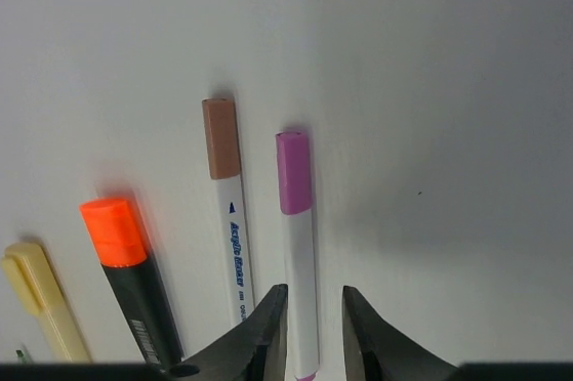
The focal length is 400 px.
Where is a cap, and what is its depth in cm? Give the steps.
Position in the image: (109, 217)
Endpoints: (102, 198), (128, 265)
Span in pixels = sqrt((128 - 102)**2 + (265 - 198)**2) = 72 px
True span ~ 3.5 cm
Depth = focal length * true span / span in pixels = 400 * 3.5 / 72 = 19.4 cm
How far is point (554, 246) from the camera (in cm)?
14.0
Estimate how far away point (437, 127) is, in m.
0.14
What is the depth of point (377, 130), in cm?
14.4
